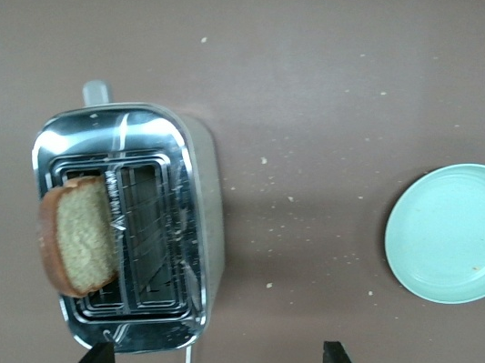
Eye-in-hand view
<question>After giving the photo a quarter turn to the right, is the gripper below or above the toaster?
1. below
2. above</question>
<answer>1</answer>
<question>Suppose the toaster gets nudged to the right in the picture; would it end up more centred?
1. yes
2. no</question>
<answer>1</answer>
